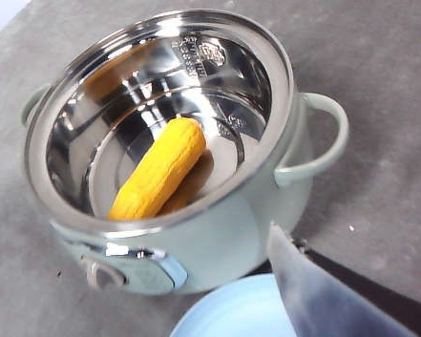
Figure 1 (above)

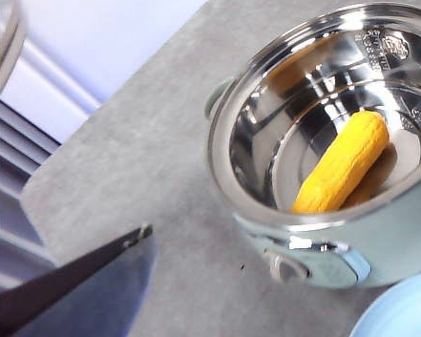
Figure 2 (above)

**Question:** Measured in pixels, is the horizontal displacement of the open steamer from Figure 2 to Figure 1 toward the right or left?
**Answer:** Left.

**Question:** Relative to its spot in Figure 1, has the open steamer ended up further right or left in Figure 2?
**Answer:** Right.

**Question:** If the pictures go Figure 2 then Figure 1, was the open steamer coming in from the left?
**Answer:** No.

